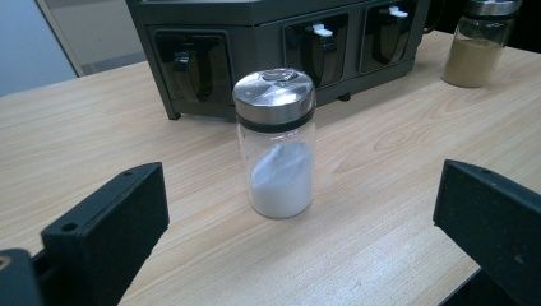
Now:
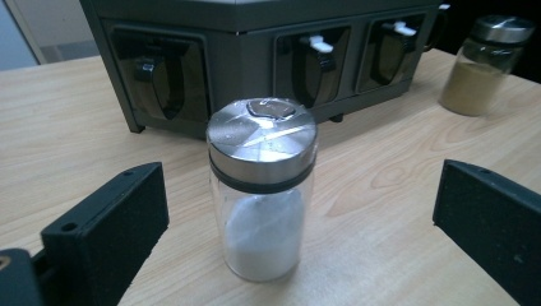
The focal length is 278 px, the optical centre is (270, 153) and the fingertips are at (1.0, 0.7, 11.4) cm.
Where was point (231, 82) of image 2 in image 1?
[250, 67]
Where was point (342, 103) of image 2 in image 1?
[348, 83]
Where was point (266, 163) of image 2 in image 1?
[275, 106]
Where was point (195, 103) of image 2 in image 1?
[222, 90]
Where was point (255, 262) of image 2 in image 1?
[274, 199]
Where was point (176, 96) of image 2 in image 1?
[206, 85]
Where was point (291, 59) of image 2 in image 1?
[299, 46]
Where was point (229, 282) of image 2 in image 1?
[254, 220]
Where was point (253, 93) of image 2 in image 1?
[266, 68]
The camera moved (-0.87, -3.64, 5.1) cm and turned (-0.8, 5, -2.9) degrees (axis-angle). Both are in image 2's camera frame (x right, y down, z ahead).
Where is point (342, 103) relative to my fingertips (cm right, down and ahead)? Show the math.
Same point in image 1: (348, 83)
Lens distortion: small
Without the rotation = (348, 83) rotated by (0.8, -5, 2.9) degrees = (326, 84)
Shift in y = 84 - 103 = -19 px
Pixels from centre = 84 - 153 = -69 px
Depth = (focal length · move down - pixels from centre · move ahead) / shift = (278 · (-3.64) - (-69) · 5.1) / (-19) = (-1011.92 - (-351.9)) / (-19) = -660.02 / (-19) = 34.7 cm
Right of the camera = (x - centre x) · depth / focal length = (342 - 270) · 34.7 / 278 = 9.0 cm
Down from the camera = (y - centre y) · depth / focal length = (103 - 153) · 34.7 / 278 = -6.2 cm
From the fingertips = (right, down, depth) - fingertips = (9.0, -6.2, 34.7) - (1.0, 0.7, 11.4) = (8.0, -6.9, 23.3) cm
Between the fingers? no
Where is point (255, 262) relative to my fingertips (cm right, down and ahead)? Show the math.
Same point in image 1: (274, 199)
Lens distortion: small
Without the rotation = (274, 199) rotated by (0.8, -5, 2.9) degrees = (247, 195)
Shift in y = 195 - 262 = -67 px
Pixels from centre = 195 - 153 = 42 px
Depth = (focal length · move down - pixels from centre · move ahead) / shift = (278 · (-3.64) - 42 · 5.1) / (-67) = (-1011.92 - 214.2) / (-67) = -1226.12 / (-67) = 18.3 cm
Right of the camera = (x - centre x) · depth / focal length = (255 - 270) · 18.3 / 278 = -1.0 cm
Down from the camera = (y - centre y) · depth / focal length = (262 - 153) · 18.3 / 278 = 7.2 cm
From the fingertips = (right, down, depth) - fingertips = (-1.0, 7.2, 18.3) - (1.0, 0.7, 11.4) = (-2.0, 6.5, 6.9) cm
Between the fingers? no
